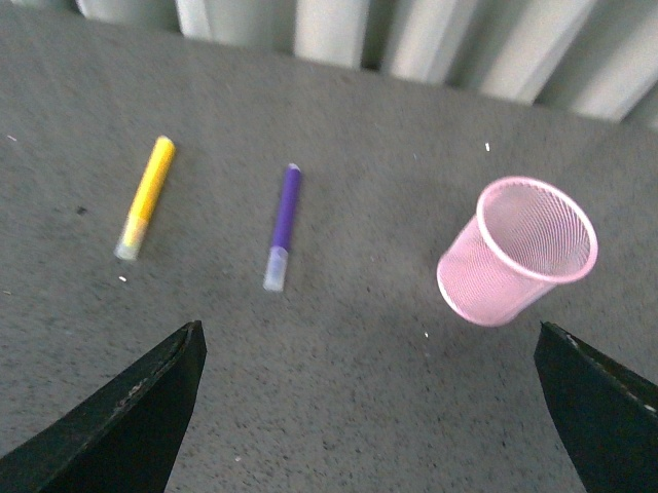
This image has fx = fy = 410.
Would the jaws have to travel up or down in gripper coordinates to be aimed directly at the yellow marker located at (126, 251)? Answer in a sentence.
In gripper coordinates, pointing straight at the yellow marker located at (126, 251) requires the gripper to move down.
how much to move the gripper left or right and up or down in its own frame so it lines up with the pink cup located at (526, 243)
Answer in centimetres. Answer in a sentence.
The alignment correction needed for the pink cup located at (526, 243) in the gripper frame is 15 cm right and 9 cm down.
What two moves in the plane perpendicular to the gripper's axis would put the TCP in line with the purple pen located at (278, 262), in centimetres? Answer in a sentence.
To center the purple pen located at (278, 262) on the tool axis, the gripper moves 5 cm left and 11 cm down.
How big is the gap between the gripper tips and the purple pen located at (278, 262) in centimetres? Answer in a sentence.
The fingertips are 25 cm from the purple pen located at (278, 262).
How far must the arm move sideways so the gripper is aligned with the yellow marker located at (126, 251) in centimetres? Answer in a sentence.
It's 17 cm left.
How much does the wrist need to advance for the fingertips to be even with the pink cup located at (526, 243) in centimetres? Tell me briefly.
Still 21 cm.
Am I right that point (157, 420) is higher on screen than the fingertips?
No.
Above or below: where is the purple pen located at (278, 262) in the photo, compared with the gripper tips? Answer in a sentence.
The purple pen located at (278, 262) appears above the gripper tips in the photo.
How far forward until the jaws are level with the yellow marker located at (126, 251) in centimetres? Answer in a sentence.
It's 21 cm.
